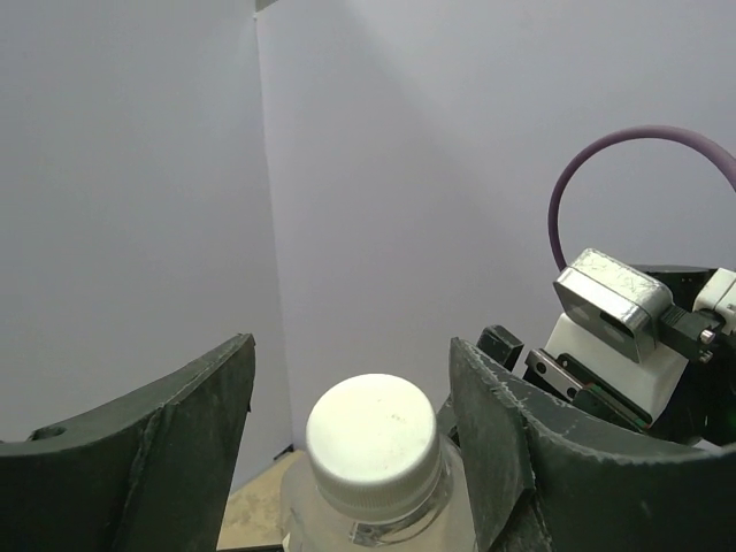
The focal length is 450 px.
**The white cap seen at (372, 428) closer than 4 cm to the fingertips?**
yes

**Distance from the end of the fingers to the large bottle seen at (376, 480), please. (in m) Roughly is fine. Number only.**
0.04

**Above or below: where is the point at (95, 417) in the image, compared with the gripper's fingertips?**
below

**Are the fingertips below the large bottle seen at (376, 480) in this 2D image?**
no

